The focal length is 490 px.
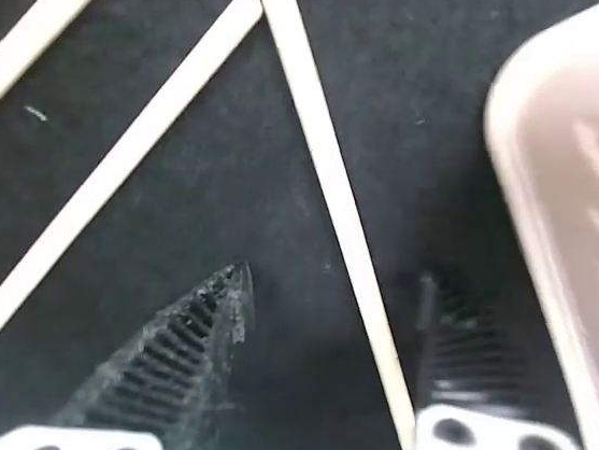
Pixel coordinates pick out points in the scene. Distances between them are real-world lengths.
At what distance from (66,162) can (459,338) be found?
0.297 ft

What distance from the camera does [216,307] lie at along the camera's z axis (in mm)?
109

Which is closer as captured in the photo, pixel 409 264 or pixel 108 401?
pixel 108 401

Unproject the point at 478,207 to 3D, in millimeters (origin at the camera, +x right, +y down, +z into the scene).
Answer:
(43, -4, 120)

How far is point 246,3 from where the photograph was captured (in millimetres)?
98

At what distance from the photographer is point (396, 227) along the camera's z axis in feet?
0.392

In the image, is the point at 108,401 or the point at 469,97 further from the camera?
the point at 469,97

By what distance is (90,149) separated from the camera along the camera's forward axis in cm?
10.6

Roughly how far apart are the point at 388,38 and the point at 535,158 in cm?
4.4

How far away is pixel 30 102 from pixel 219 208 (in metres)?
0.045

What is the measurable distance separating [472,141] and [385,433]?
0.085 metres

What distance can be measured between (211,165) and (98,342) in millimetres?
54

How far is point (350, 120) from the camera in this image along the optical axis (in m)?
0.109

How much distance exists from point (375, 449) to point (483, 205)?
0.078 m

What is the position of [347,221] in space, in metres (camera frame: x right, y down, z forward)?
(0.012, -0.001, 0.117)

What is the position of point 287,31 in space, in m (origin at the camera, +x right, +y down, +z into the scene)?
(-0.002, -0.040, 0.101)

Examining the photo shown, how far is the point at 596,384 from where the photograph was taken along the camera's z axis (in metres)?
0.133

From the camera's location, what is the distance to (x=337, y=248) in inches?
4.72

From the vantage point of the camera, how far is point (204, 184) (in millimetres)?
111

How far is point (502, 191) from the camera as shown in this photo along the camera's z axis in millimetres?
119

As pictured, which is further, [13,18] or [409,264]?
[409,264]
